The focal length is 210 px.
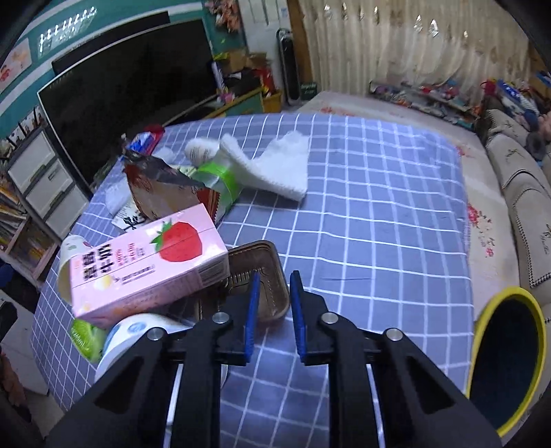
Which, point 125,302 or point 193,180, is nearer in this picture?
point 125,302

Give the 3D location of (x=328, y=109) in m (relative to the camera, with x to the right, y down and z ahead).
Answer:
(0.470, -0.990, 1.582)

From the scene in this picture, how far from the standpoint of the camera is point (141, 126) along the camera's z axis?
121.4 cm

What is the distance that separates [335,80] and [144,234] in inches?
107.24

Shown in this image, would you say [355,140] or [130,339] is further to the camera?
[355,140]

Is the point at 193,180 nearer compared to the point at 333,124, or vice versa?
the point at 193,180

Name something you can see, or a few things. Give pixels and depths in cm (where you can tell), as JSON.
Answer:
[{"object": "brown plastic tray", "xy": [262, 276]}, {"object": "yellow-rimmed bin", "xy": [506, 358]}, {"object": "pink carton", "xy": [152, 262], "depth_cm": 11.6}]

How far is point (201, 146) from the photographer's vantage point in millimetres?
256

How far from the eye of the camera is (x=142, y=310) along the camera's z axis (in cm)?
11.1

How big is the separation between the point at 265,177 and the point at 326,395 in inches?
7.77

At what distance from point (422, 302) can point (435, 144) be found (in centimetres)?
24.5

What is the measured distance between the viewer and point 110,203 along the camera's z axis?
258mm

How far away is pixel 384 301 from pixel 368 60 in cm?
264.3

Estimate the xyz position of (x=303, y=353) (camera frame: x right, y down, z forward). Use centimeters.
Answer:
(1.0, 4.4, 6.3)

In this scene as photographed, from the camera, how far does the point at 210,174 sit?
0.671 ft

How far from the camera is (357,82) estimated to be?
1928 millimetres

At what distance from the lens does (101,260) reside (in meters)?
0.108

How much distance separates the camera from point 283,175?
0.235 metres
